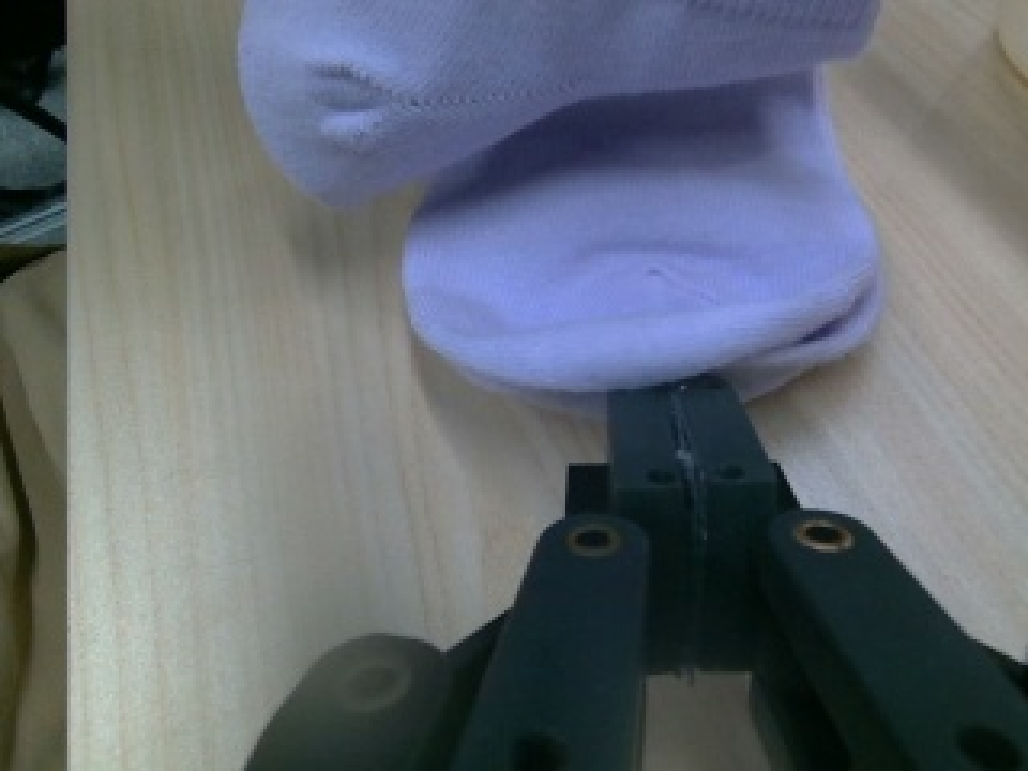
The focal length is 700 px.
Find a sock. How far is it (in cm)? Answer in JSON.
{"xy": [644, 248], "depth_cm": 10.3}
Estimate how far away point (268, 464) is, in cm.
12.4
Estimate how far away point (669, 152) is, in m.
0.109
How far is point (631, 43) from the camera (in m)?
0.101
